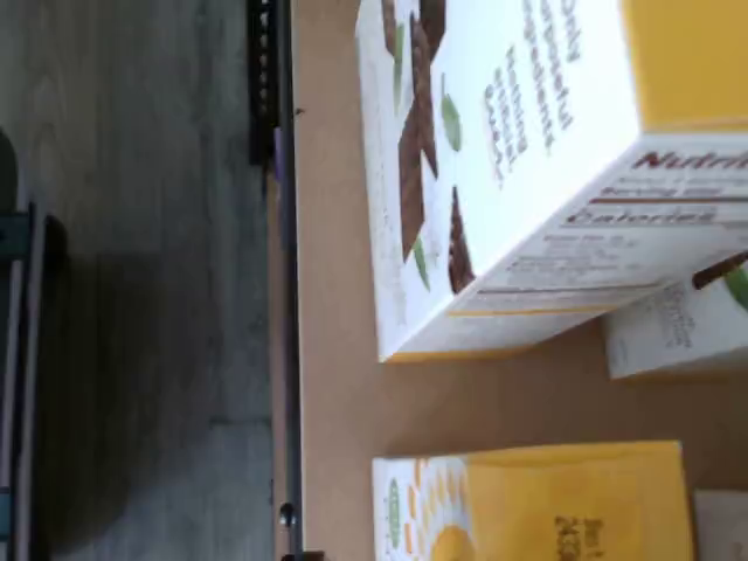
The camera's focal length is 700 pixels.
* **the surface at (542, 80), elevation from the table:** 6.9 in
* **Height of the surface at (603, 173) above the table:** 7.3 in
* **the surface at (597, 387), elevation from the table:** 0.0 in
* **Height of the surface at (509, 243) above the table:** 5.9 in
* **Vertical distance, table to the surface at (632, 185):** 7.1 in
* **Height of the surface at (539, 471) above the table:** 5.3 in
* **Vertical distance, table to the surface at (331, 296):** 0.0 in
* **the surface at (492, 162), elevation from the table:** 5.9 in
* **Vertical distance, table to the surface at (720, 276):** 3.1 in
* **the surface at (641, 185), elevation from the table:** 7.1 in
